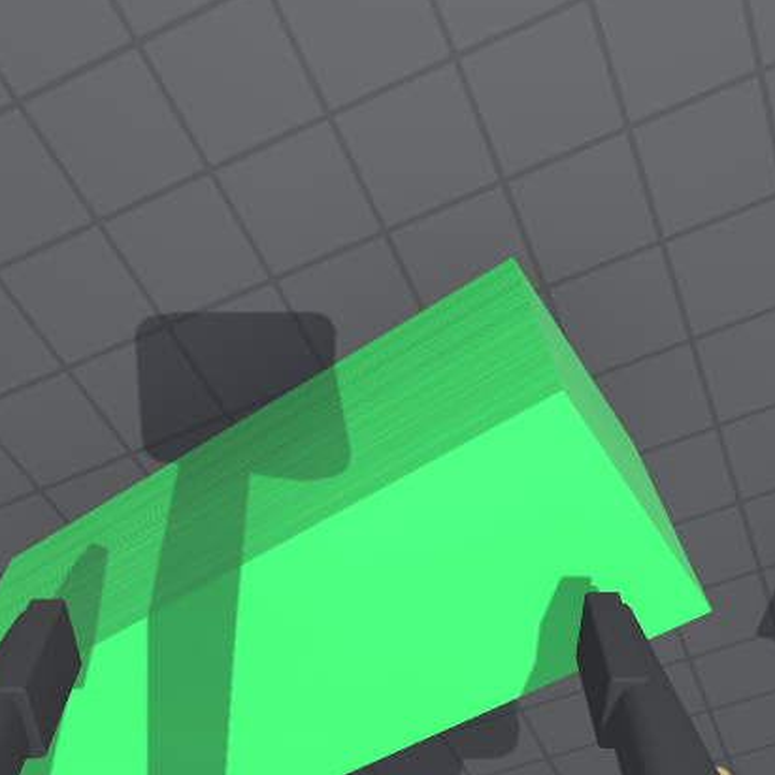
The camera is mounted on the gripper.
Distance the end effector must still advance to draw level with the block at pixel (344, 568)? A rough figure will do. 1 cm more.
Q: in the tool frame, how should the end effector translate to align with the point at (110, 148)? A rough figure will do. You'd go 4 cm left and 7 cm up.
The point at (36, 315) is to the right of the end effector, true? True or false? false
